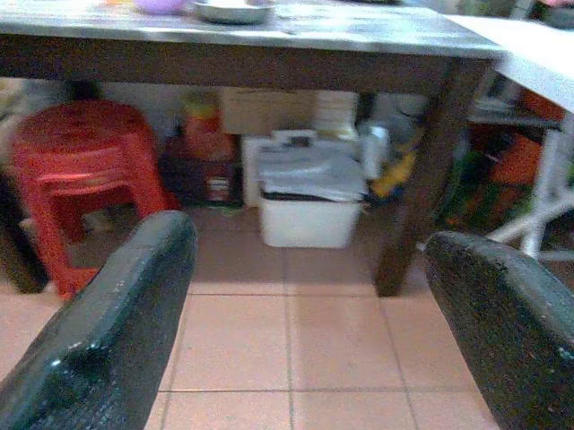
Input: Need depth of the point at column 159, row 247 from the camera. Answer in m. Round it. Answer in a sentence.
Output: The distance between the lens and the point at column 159, row 247 is 0.08 m.
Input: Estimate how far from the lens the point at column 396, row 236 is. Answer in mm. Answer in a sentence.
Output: Relative to the camera, the point at column 396, row 236 sits at a depth of 920 mm.
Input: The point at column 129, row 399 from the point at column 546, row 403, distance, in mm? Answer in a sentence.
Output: The distance from the point at column 129, row 399 to the point at column 546, row 403 is 73 mm.
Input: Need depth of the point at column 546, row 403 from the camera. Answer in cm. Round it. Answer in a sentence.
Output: The point at column 546, row 403 sits 6 cm from the camera.
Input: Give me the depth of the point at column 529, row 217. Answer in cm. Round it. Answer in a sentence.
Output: In camera coordinates, the point at column 529, row 217 has a depth of 83 cm.
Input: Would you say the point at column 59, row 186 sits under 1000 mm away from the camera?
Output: yes
